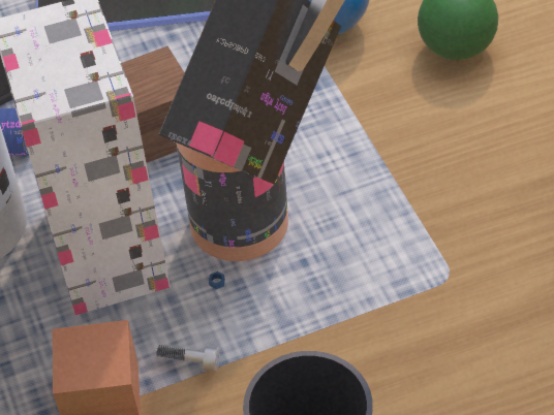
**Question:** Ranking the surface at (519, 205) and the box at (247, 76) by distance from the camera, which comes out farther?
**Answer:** surface at (519, 205)

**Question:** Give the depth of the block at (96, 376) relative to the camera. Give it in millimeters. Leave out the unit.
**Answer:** 813

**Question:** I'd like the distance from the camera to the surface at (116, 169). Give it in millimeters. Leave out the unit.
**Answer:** 808

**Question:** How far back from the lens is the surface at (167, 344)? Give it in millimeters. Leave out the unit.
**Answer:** 878

